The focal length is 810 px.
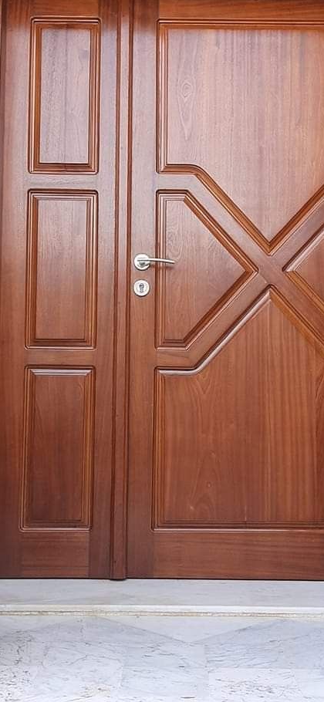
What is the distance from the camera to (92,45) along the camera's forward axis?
9.05 feet

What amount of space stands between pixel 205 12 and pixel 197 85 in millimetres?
251

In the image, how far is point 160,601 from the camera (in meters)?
2.39

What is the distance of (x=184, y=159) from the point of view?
2748mm

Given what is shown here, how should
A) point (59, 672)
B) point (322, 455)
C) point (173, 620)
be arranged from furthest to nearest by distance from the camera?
1. point (322, 455)
2. point (173, 620)
3. point (59, 672)

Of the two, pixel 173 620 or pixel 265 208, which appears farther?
pixel 265 208

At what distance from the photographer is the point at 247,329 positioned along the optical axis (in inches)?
107

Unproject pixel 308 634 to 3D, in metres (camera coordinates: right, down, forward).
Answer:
(0.39, 0.75, 2.14)

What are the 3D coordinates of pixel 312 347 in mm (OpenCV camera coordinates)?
(508, -12, 2715)

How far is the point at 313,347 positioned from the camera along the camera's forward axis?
271cm

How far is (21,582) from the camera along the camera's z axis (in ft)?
8.53

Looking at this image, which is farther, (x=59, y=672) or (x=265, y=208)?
(x=265, y=208)

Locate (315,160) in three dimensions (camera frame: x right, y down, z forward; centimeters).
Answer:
(52, -65, 274)

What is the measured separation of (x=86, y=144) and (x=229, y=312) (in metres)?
0.75

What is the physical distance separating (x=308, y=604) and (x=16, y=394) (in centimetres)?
114

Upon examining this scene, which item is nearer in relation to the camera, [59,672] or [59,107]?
[59,672]

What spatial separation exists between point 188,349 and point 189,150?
679 mm

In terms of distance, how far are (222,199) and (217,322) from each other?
0.42m

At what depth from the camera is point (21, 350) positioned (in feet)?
8.88

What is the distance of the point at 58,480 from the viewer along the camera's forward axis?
2.68 meters

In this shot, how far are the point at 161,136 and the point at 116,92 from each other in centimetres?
22

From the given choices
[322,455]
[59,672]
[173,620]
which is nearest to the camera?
[59,672]

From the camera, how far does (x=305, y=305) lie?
2.72 metres
